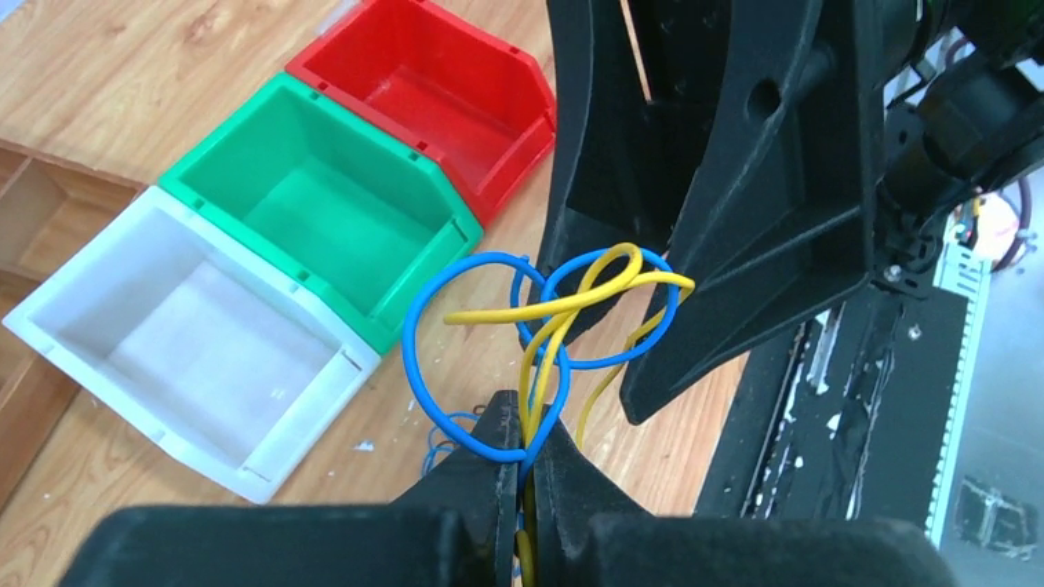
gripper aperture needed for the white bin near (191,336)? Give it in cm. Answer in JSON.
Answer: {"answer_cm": 11.9}
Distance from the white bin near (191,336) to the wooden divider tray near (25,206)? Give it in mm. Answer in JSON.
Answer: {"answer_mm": 152}
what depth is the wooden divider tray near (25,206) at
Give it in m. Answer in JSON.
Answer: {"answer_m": 0.426}
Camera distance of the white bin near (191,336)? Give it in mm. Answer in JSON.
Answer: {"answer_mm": 431}
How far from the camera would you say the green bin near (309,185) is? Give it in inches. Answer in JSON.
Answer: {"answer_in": 18.9}
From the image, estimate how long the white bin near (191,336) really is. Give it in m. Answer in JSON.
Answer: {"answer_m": 0.186}
